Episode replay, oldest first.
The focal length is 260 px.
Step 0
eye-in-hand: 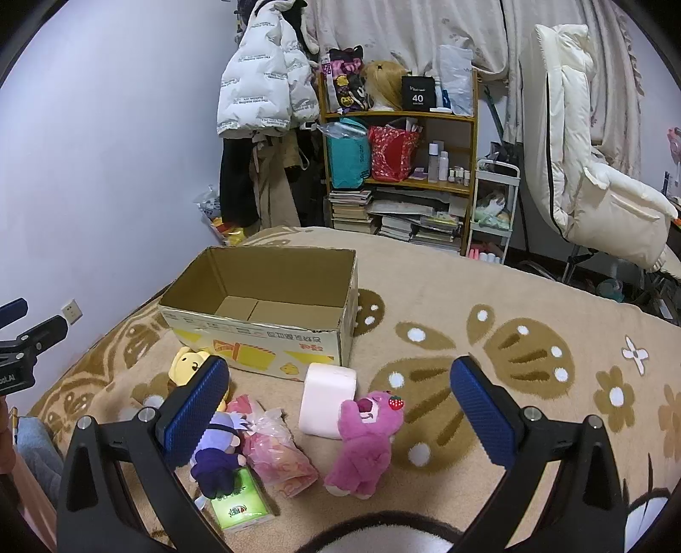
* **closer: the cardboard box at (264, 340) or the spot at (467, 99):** the cardboard box at (264, 340)
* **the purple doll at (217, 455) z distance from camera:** 185 millimeters
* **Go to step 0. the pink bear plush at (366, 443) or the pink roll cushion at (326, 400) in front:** the pink bear plush
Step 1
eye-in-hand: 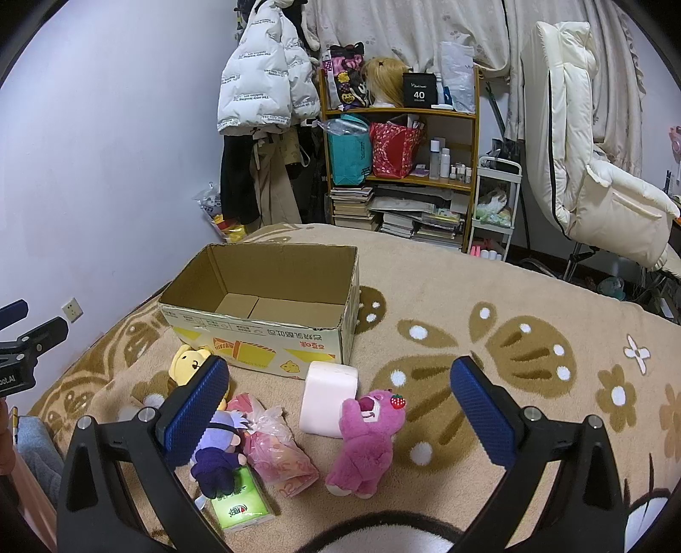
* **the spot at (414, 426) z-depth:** 254 millimeters
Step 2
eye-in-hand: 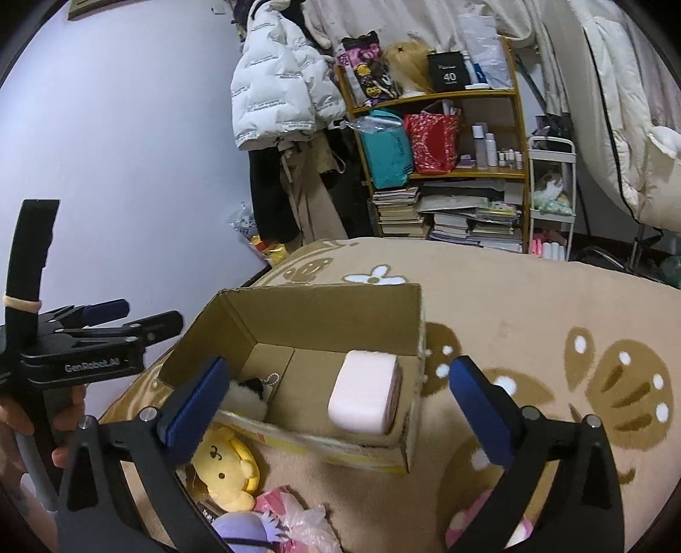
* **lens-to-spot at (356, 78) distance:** 802 millimeters
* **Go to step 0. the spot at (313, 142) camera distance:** 1258 millimeters
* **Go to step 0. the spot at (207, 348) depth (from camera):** 314 millimeters
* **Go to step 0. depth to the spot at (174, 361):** 289 millimeters
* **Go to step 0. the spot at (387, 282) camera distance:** 480 millimeters
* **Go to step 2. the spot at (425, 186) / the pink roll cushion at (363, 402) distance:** 1034 millimeters
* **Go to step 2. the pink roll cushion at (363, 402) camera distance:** 203 millimeters
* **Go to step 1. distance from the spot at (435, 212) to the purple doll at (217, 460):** 1213 millimeters
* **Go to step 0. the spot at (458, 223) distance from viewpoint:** 1116 millimeters
